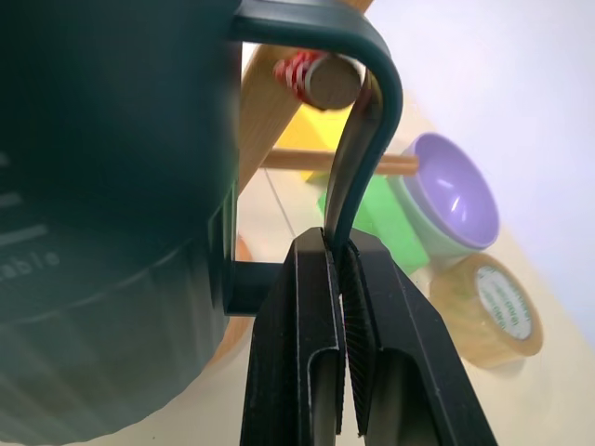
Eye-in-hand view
I'm trying to tell which is farther from the camera, the purple bowl or the spot at column 66, row 413. Write can't see it for anything that's not in the picture. Answer: the purple bowl
